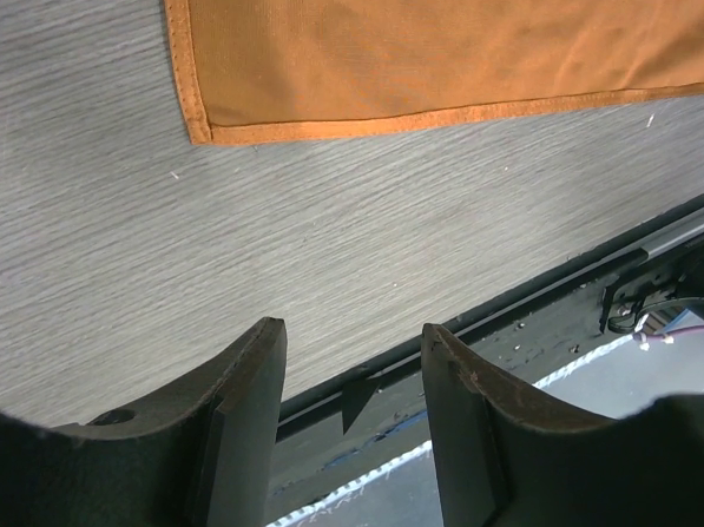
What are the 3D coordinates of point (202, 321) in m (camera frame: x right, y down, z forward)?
(-0.077, 0.030, 0.241)

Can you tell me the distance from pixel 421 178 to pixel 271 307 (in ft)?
0.35

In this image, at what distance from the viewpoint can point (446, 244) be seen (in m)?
0.28

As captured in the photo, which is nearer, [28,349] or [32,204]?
[32,204]

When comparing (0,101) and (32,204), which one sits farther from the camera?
(32,204)

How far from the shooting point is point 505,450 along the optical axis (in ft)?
0.21

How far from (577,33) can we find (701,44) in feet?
0.34

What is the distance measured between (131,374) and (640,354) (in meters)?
0.53

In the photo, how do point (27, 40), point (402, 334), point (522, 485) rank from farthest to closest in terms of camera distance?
point (402, 334), point (27, 40), point (522, 485)

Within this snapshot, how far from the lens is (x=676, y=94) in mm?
283

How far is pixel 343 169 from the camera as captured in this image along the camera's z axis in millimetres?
222

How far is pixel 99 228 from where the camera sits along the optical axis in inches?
7.52

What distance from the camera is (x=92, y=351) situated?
0.737ft

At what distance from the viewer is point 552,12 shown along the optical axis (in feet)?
0.71

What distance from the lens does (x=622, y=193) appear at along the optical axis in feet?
1.06

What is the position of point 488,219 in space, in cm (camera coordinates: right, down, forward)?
(8.4, -2.7, 28.4)

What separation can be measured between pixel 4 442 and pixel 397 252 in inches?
9.43

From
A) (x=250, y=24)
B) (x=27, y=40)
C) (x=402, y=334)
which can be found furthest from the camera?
(x=402, y=334)

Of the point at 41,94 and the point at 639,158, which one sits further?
the point at 639,158

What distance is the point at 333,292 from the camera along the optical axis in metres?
0.27

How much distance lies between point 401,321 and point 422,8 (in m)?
0.18

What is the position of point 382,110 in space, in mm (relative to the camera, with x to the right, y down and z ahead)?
(14, -69, 210)
